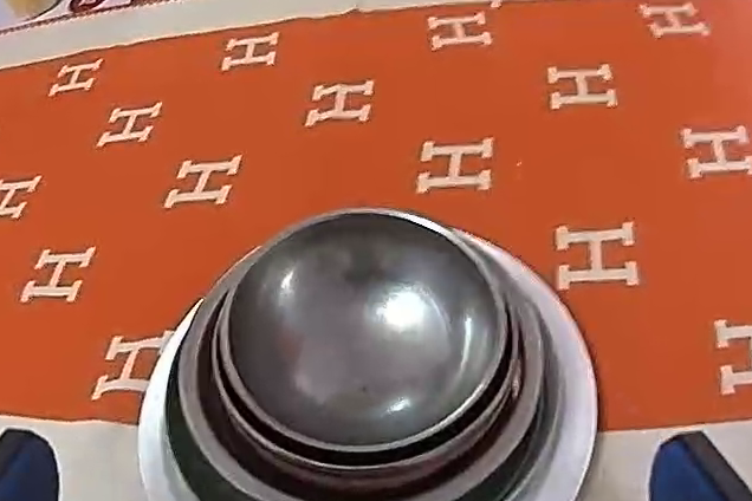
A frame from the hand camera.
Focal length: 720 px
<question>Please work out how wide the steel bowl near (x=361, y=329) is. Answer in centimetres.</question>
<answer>11.4cm</answer>
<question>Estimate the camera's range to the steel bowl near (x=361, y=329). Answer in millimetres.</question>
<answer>282mm</answer>
